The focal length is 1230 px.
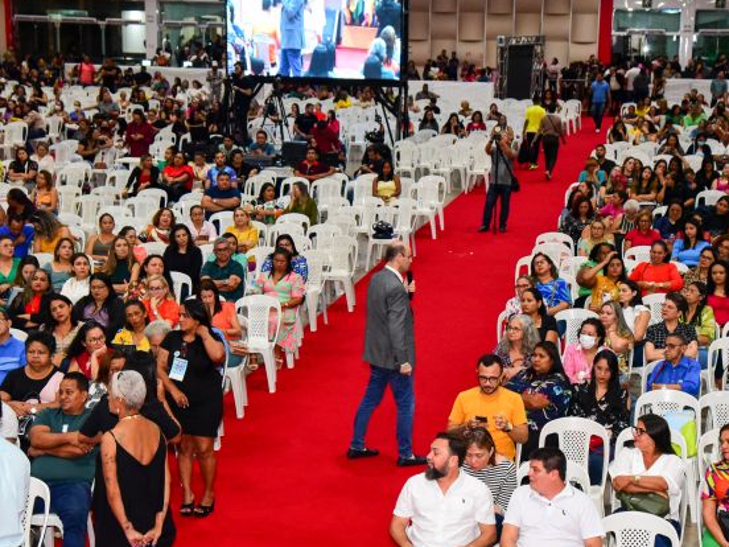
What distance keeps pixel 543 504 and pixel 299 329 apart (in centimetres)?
479

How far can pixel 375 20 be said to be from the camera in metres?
16.0

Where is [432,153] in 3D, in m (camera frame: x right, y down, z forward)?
(0.91, -1.60, 16.55)

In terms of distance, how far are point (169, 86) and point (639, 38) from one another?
12.5m

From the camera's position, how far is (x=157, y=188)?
529 inches

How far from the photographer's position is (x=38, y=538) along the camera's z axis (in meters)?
5.83

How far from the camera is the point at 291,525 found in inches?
267

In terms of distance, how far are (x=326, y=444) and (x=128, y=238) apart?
9.22ft

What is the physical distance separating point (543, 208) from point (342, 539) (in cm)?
926

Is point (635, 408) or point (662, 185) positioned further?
point (662, 185)

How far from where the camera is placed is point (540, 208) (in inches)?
602

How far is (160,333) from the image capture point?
7.01m

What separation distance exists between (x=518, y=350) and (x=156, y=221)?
183 inches

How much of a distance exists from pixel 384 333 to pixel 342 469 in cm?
90

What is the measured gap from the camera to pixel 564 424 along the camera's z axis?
6443mm

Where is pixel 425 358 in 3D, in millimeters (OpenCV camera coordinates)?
(486, 674, 9743)

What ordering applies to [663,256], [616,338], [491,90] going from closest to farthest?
[616,338], [663,256], [491,90]

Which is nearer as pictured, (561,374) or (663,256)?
(561,374)

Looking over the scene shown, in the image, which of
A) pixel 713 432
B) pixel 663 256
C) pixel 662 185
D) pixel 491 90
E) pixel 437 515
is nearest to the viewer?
pixel 437 515

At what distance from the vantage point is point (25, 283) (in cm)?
929

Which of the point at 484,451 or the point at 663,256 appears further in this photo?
the point at 663,256

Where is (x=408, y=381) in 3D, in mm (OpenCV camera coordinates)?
(268, 651, 7440)

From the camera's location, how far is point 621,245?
1060 cm
